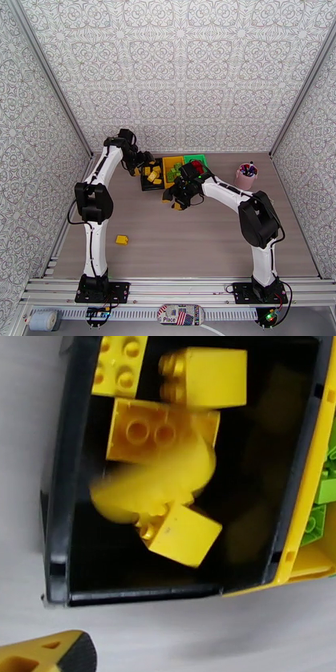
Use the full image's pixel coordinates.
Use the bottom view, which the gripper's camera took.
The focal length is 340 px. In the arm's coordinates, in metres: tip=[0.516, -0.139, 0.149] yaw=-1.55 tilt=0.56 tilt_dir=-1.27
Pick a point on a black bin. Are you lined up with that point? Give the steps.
Black bin: pixel (57, 498)
Where the gripper would land: (97, 514)
Error right in the picture ~ -0.029 m
Error up in the picture ~ 0.038 m
Picture right, in the arm's axes = (cos(yaw), sin(yaw)) = (cos(-1.55), sin(-1.55)) = (0.021, -1.000)
Picture up, in the arm's axes = (-sin(yaw), cos(yaw)) = (1.000, 0.021)
Move = error right * picture right + error up * picture up = -0.029 * (0.021, -1.000) + 0.038 * (1.000, 0.021) = (0.037, 0.030) m
New position = tip + move = (0.516, -0.139) + (0.037, 0.030) = (0.553, -0.109) m
Length of the move = sqrt(0.037**2 + 0.030**2) = 0.048 m
Lined up (within 0.02 m)? 0.048 >= 0.02, so no
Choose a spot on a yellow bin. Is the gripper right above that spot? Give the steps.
Yellow bin: pixel (325, 418)
Where the gripper would land: (97, 514)
Error right in the picture ~ 0.097 m
Error up in the picture ~ 0.059 m
Picture right, in the arm's axes = (cos(yaw), sin(yaw)) = (cos(-1.55), sin(-1.55)) = (0.021, -1.000)
Picture up, in the arm's axes = (-sin(yaw), cos(yaw)) = (1.000, 0.021)
Move = error right * picture right + error up * picture up = 0.097 * (0.021, -1.000) + 0.059 * (1.000, 0.021) = (0.061, -0.096) m
New position = tip + move = (0.516, -0.139) + (0.061, -0.096) = (0.577, -0.235) m
Length of the move = sqrt(0.061**2 + (-0.096)**2) = 0.114 m
Lined up (within 0.02 m)? 0.114 >= 0.02, so no
